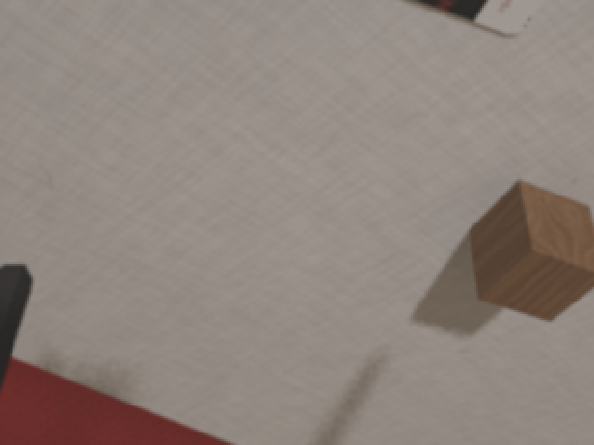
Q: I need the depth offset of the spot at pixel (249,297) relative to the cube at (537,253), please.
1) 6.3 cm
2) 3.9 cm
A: 1) 6.3 cm
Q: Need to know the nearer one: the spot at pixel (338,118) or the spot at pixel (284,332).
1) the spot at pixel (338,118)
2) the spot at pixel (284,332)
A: 1) the spot at pixel (338,118)
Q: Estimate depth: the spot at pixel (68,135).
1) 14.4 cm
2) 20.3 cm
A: 2) 20.3 cm
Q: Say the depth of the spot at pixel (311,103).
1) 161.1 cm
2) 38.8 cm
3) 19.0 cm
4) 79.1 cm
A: 3) 19.0 cm
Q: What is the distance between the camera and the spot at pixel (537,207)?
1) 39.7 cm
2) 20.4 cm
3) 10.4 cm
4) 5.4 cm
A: 2) 20.4 cm
